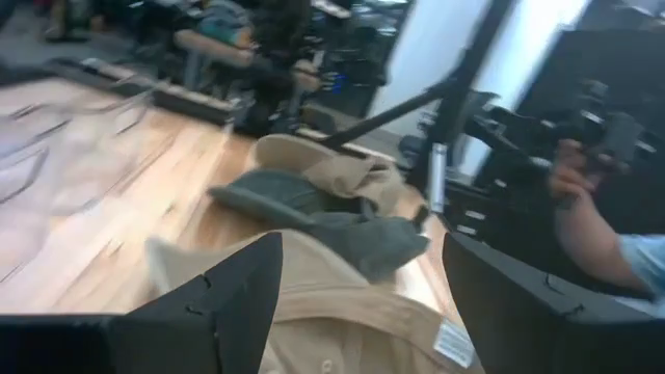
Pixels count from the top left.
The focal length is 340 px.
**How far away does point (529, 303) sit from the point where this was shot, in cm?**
approximately 6.7 cm

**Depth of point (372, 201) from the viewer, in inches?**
approximately 17.4 in

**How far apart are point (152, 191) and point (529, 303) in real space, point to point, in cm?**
approximately 40.3 cm

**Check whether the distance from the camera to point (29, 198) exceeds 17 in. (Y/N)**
N

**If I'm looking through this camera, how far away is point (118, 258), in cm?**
approximately 28.1 cm

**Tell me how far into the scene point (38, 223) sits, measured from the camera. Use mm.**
approximately 283 mm

